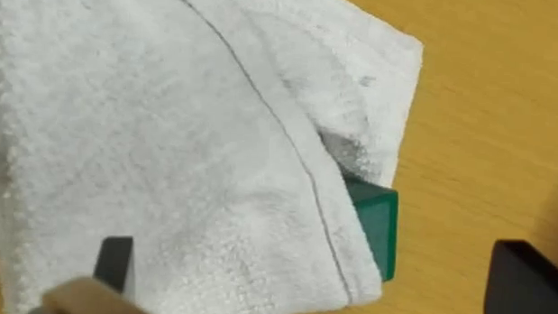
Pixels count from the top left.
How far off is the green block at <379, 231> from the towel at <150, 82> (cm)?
Approx. 12.6 cm.
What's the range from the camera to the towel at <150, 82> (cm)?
Approx. 23.7 cm.
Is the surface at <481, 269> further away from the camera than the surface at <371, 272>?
Yes.
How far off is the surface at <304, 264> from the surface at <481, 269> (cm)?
Approx. 13.4 cm.
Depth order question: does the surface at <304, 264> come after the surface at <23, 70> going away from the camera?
Yes.
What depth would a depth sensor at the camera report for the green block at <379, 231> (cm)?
Approx. 30.1 cm.
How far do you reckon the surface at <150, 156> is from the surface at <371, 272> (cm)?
Approx. 10.9 cm.
